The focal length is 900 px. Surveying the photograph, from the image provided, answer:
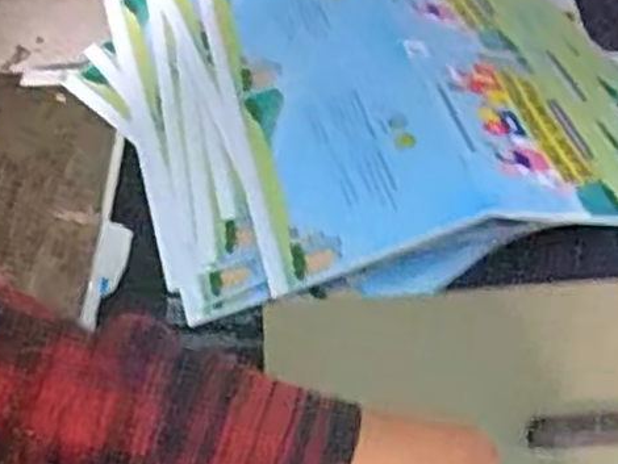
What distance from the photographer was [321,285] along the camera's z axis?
0.461 metres

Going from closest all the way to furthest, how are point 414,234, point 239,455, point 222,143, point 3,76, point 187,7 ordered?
point 239,455, point 414,234, point 222,143, point 187,7, point 3,76

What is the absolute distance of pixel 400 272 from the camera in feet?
1.588

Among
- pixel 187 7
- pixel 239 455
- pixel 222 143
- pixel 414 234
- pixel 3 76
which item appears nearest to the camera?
pixel 239 455

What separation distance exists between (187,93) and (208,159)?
0.073m

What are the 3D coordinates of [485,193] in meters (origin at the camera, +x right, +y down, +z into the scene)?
(0.091, -0.020, 0.466)

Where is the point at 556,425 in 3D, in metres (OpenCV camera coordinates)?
(0.105, 0.082, 0.385)

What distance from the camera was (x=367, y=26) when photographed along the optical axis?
57.4 cm

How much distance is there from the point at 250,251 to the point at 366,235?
0.214 ft

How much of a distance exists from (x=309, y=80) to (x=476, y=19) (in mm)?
141

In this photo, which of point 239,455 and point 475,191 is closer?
point 239,455

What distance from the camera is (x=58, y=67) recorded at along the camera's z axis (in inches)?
81.01

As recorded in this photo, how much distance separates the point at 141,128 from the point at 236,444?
340mm

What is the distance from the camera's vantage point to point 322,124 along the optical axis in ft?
1.739

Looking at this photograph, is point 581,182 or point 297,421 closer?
point 297,421

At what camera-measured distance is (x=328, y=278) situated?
1.510 ft

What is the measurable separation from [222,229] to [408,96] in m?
0.132

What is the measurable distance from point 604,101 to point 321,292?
0.247 meters

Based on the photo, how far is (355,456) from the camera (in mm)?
289

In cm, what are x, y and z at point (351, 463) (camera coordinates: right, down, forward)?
(1.4, 7.4, 28.9)

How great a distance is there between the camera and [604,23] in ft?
2.583

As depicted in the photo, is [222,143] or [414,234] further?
[222,143]

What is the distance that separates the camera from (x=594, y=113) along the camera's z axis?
1.837ft
